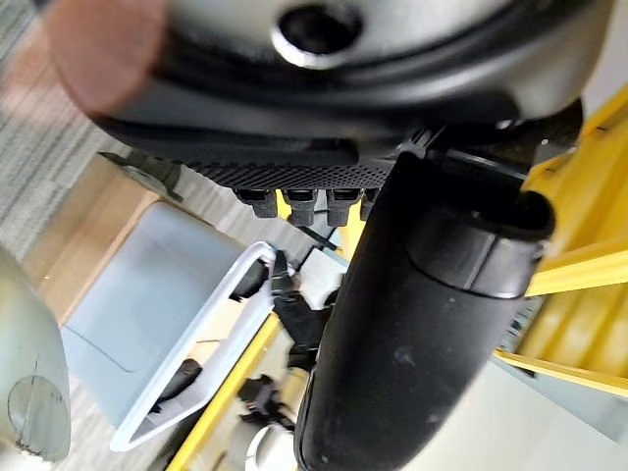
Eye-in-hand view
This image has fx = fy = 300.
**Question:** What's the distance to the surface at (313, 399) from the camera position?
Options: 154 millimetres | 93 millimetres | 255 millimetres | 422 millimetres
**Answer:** 93 millimetres

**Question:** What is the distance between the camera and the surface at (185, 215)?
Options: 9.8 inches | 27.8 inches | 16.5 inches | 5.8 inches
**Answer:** 27.8 inches

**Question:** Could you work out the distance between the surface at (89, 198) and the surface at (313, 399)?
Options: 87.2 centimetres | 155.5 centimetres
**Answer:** 87.2 centimetres

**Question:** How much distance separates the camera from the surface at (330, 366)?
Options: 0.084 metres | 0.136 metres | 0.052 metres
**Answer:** 0.084 metres

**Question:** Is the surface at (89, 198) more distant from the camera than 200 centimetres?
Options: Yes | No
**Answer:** No

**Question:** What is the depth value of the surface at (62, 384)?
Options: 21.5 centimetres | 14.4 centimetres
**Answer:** 21.5 centimetres

